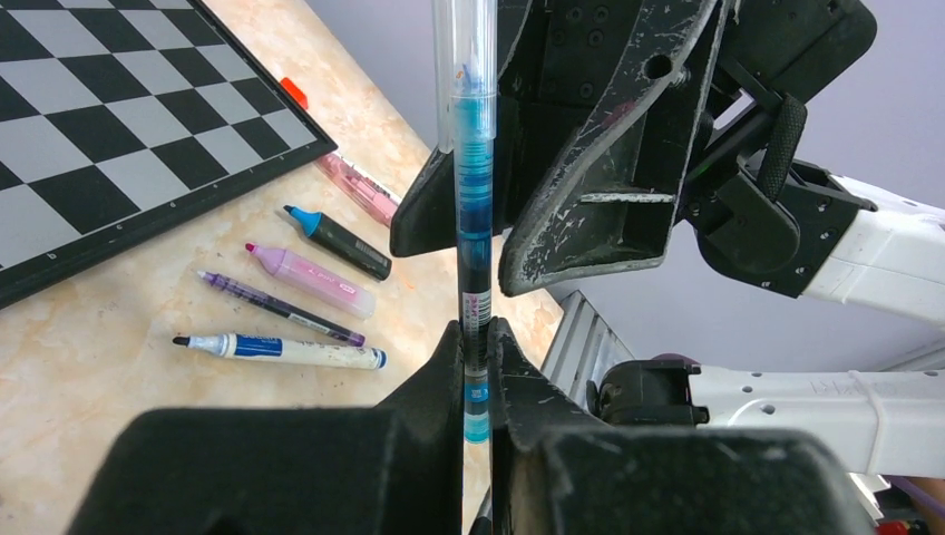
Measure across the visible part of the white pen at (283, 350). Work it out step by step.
Real size: about 13.7 cm
Edge pixels: (174, 340), (387, 361)
Size in the image = sqrt((387 - 174)^2 + (361 - 340)^2) = 214 px
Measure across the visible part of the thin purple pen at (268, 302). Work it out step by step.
Real size: about 11.7 cm
Edge pixels: (199, 273), (363, 343)
Size in the image = sqrt((363 - 199)^2 + (343 - 273)^2) = 178 px
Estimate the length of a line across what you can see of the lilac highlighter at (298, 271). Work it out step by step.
Real size: about 10.2 cm
Edge pixels: (246, 246), (374, 309)
Size in the image = sqrt((374 - 246)^2 + (309 - 246)^2) = 143 px
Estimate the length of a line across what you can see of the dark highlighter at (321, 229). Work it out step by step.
Real size: about 9.9 cm
Edge pixels: (285, 205), (388, 275)
Size in the image = sqrt((388 - 285)^2 + (275 - 205)^2) = 125 px
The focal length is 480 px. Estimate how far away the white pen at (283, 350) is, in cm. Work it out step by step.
Distance from the camera = focal length * real size / size in the image = 480 * 13.7 / 214 = 30.7 cm
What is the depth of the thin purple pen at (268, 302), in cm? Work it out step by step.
Distance from the camera = focal length * real size / size in the image = 480 * 11.7 / 178 = 31.6 cm
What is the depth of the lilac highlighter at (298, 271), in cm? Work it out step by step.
Distance from the camera = focal length * real size / size in the image = 480 * 10.2 / 143 = 34.2 cm
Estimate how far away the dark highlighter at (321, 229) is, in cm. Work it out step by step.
Distance from the camera = focal length * real size / size in the image = 480 * 9.9 / 125 = 38.0 cm
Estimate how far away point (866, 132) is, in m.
0.50
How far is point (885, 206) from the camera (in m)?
0.24
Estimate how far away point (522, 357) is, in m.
0.11
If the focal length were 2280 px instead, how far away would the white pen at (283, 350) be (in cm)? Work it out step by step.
Distance from the camera = focal length * real size / size in the image = 2280 * 13.7 / 214 = 146.0 cm
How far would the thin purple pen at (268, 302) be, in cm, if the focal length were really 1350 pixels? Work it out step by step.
Distance from the camera = focal length * real size / size in the image = 1350 * 11.7 / 178 = 88.7 cm
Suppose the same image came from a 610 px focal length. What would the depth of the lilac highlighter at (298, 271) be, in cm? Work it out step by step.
Distance from the camera = focal length * real size / size in the image = 610 * 10.2 / 143 = 43.5 cm
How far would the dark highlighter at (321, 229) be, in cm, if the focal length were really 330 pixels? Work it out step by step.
Distance from the camera = focal length * real size / size in the image = 330 * 9.9 / 125 = 26.1 cm
